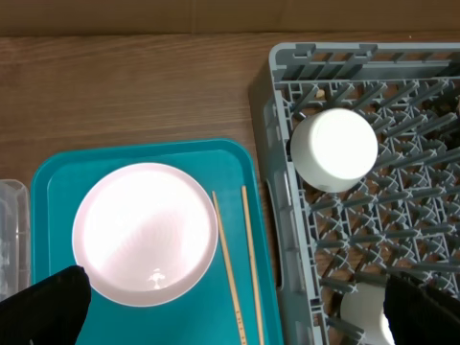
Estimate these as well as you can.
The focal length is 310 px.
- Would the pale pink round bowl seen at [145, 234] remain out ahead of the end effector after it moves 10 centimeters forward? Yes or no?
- yes
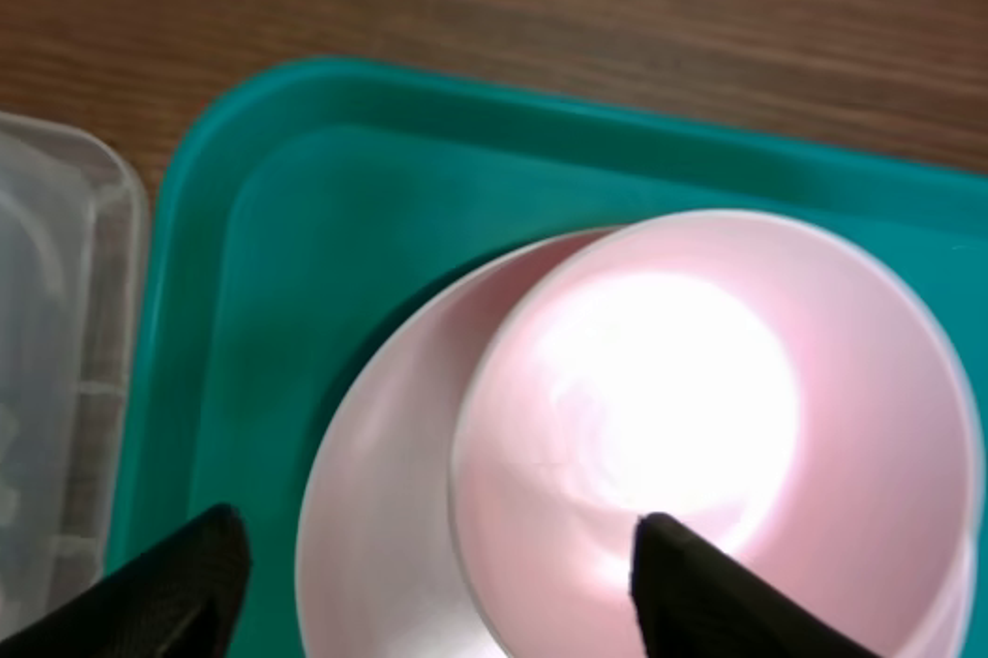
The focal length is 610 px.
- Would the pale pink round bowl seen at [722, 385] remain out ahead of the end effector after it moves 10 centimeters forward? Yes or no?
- no
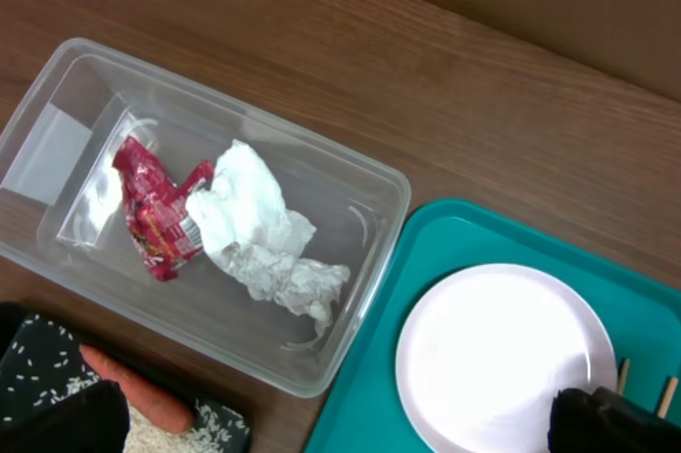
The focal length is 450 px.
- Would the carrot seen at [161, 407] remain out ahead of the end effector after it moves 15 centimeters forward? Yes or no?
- yes
